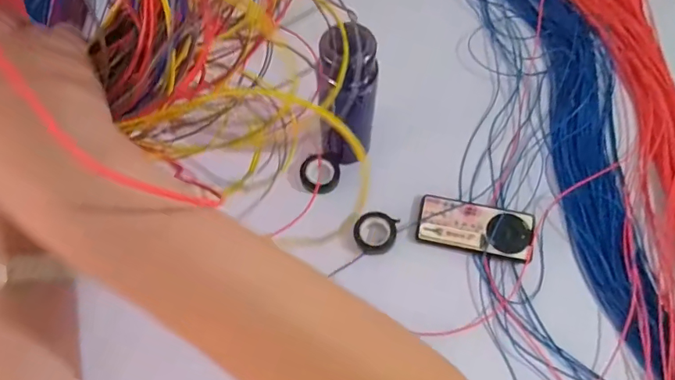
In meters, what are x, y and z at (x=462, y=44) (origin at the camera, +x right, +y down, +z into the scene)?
(0.218, -0.252, 0.809)

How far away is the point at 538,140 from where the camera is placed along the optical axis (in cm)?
73.0

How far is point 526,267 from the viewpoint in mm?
653

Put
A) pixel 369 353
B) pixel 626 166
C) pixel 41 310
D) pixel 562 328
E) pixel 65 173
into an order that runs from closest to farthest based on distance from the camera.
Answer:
pixel 65 173 < pixel 369 353 < pixel 41 310 < pixel 562 328 < pixel 626 166

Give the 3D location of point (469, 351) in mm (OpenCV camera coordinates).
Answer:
(177, 215, 620)

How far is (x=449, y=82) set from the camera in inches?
30.92

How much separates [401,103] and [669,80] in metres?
0.444

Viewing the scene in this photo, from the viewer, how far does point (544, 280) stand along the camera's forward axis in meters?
0.654

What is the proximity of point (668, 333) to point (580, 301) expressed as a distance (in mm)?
107

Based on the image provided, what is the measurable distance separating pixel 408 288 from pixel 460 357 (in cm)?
11.2

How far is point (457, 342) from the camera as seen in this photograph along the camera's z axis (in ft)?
2.049

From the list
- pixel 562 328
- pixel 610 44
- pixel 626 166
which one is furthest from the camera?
pixel 610 44

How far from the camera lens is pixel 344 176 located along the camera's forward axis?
710mm

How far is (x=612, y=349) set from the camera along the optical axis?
1.991ft

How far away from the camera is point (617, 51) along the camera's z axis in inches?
31.08

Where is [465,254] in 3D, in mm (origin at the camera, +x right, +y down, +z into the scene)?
(182, 92, 662)

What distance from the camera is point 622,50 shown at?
2.592ft

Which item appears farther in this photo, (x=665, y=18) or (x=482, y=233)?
(x=665, y=18)

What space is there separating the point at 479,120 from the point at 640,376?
41.7cm

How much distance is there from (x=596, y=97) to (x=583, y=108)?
0.041 metres

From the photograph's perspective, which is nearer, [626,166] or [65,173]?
[65,173]

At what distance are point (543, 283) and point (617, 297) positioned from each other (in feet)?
0.305

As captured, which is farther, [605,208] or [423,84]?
[423,84]
